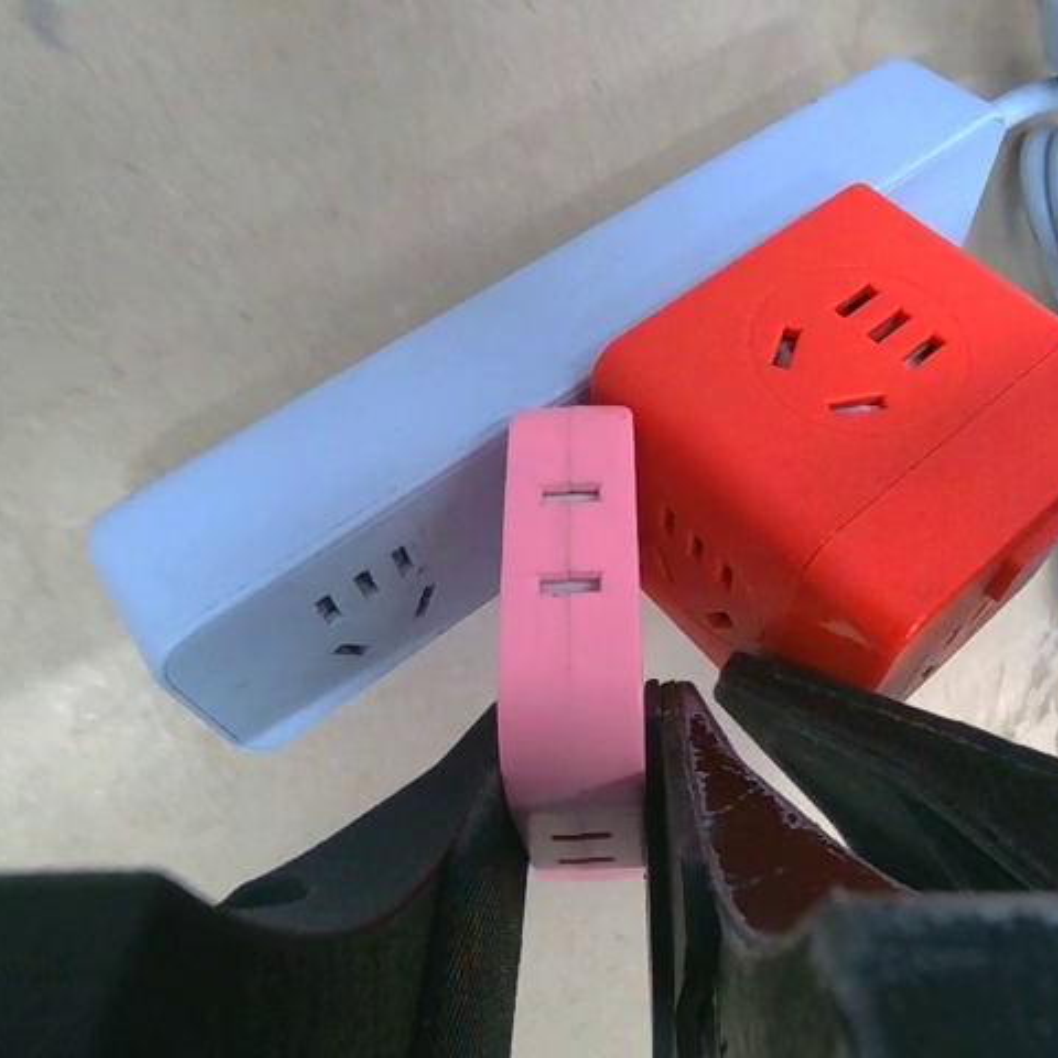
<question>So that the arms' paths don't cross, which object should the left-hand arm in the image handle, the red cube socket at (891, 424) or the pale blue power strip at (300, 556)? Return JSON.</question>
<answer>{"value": "the pale blue power strip"}</answer>
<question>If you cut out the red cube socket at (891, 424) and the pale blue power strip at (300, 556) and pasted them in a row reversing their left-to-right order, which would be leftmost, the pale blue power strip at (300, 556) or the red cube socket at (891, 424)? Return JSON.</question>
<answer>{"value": "the red cube socket"}</answer>
